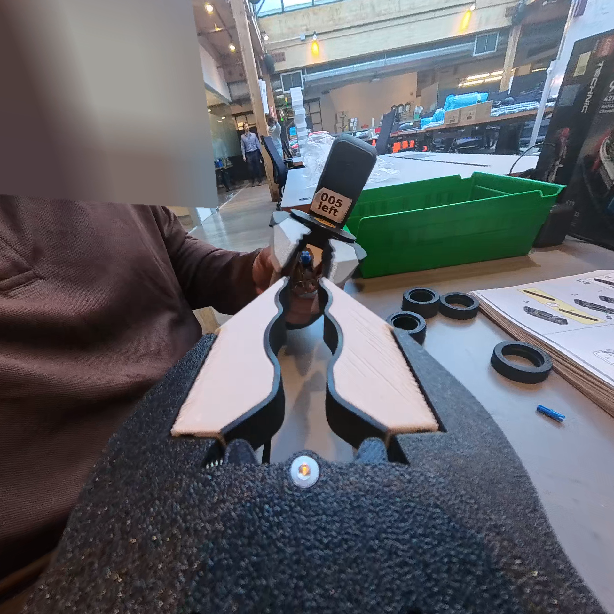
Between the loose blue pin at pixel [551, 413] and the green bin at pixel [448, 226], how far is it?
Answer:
As the crow flies, the green bin at pixel [448, 226] to the loose blue pin at pixel [551, 413] is 10.5 in.
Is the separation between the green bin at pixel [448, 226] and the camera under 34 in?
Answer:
Yep.
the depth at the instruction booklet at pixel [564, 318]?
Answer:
By my estimate, the instruction booklet at pixel [564, 318] is 10.5 in from the camera.
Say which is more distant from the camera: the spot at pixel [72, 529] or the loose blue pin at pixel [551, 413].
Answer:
Between the spot at pixel [72, 529] and the loose blue pin at pixel [551, 413], the object deeper in the scene is the loose blue pin at pixel [551, 413].
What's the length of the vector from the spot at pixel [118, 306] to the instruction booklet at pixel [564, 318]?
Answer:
The spot at pixel [118, 306] and the instruction booklet at pixel [564, 318] sit about 17.6 in from each other.
